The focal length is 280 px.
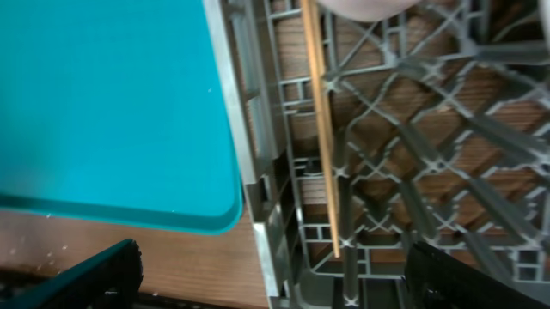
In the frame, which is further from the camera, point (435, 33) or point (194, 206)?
point (194, 206)

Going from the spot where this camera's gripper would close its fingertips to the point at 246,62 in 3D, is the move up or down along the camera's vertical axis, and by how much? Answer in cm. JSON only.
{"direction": "up", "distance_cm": 9.6}

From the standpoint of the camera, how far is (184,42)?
0.262 metres

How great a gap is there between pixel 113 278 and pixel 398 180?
227mm

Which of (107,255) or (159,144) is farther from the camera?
(159,144)

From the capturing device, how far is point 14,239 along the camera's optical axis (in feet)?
1.419

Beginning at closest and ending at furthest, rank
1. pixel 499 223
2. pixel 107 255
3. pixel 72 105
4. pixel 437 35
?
1. pixel 107 255
2. pixel 499 223
3. pixel 437 35
4. pixel 72 105

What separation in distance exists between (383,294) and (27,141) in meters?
0.453

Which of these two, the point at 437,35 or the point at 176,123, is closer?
the point at 437,35

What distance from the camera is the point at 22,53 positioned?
30.8 cm

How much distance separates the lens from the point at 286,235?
0.251m

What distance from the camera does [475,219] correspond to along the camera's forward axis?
0.248 meters

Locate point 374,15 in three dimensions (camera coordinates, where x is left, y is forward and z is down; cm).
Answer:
(-4.7, 12.8, -6.4)

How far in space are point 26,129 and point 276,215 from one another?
34.7cm

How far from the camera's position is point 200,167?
0.304m

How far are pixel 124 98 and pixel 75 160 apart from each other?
11.8 cm

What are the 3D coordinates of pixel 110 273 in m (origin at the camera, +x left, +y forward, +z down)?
(0.046, 0.078, 0.034)

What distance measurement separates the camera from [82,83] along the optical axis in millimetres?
303

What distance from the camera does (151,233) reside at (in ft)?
1.176

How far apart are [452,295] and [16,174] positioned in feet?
1.638

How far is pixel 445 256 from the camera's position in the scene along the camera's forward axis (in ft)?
0.258

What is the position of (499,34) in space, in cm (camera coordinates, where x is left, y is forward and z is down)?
(-15.9, 19.3, -8.3)

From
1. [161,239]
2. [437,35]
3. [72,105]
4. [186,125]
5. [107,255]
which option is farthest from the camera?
[161,239]

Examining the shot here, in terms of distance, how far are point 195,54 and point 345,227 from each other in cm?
20.3

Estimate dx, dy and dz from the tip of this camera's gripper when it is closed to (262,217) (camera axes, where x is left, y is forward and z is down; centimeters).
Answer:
(0.7, 9.9, 1.0)

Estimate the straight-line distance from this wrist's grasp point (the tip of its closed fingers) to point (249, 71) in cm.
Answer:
13.1

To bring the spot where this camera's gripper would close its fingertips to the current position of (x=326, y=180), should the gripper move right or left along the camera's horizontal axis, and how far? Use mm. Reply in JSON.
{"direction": "right", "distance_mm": 45}
